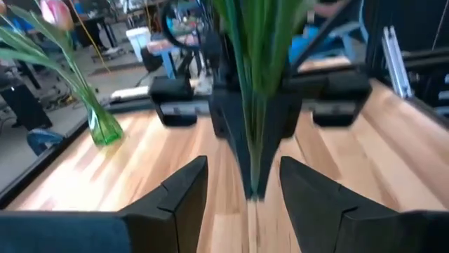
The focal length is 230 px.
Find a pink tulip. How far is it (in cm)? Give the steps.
Position in the image: (55, 10)
Endpoints: (44, 18), (69, 11)
Span in the image = √((69 - 44)² + (18 - 11)²) = 26 px
True span ≈ 3.7 cm
Distance = focal length × true span / span in the image = 230 × 3.7 / 26 = 32.7 cm
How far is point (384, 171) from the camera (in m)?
0.307
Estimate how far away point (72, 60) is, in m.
0.405
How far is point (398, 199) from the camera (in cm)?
26.9
